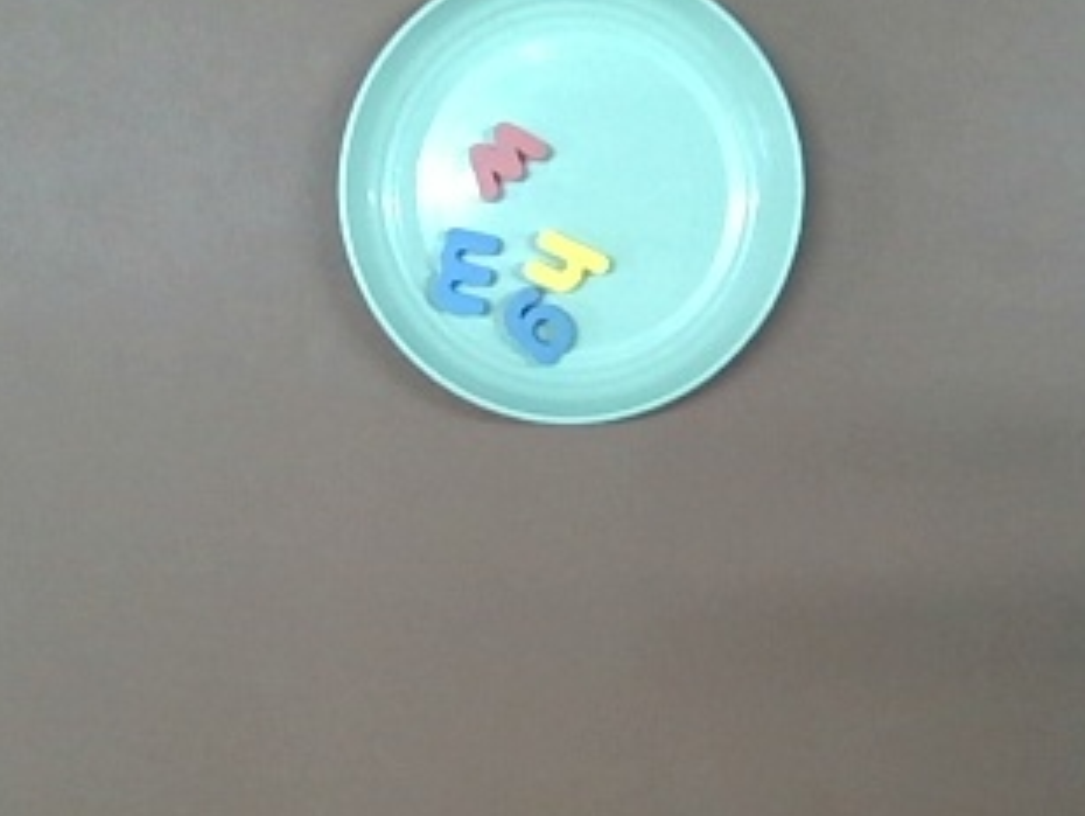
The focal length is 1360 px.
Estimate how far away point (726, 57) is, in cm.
58.3
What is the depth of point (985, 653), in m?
0.637
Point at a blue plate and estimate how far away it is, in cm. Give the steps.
Location: (572, 152)
Edge pixels: (341, 189), (803, 189)
Size in pixels = 803 − 341 = 462 px
Physical size ≈ 20.0 cm
Distance from the camera = focal length × physical size / size in pixels = 1360 × 20.0 / 462 = 58.9 cm
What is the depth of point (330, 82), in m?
0.603
